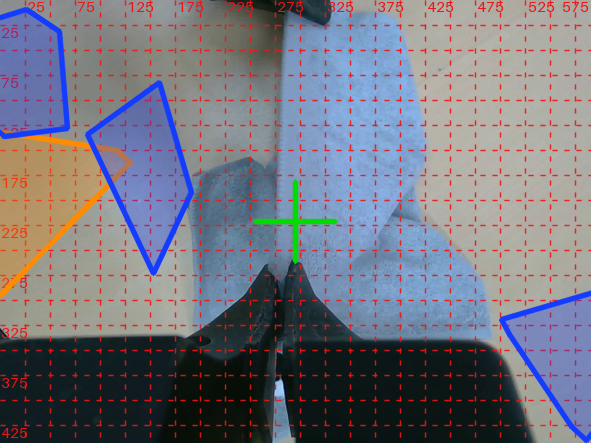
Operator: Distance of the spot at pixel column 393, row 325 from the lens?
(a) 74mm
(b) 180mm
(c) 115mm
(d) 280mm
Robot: (d)
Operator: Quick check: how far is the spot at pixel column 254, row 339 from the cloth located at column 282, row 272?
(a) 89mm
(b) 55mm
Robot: (b)
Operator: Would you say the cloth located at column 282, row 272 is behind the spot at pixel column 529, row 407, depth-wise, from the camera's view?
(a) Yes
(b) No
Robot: (b)
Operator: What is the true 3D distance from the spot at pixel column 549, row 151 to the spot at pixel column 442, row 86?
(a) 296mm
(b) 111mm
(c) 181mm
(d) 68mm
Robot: (b)
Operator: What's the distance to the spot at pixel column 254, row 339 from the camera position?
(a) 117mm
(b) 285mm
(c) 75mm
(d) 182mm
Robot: (c)
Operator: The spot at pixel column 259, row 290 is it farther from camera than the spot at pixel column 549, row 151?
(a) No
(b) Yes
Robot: (a)
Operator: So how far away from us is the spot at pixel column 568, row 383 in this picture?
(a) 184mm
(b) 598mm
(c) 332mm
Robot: (c)
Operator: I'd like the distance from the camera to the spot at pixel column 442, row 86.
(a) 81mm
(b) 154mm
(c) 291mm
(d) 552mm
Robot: (c)
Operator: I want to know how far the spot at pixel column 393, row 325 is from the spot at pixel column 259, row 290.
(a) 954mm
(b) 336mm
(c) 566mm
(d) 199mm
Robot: (d)
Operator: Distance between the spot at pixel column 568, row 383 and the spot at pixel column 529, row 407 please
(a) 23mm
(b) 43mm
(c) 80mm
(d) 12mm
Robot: (b)
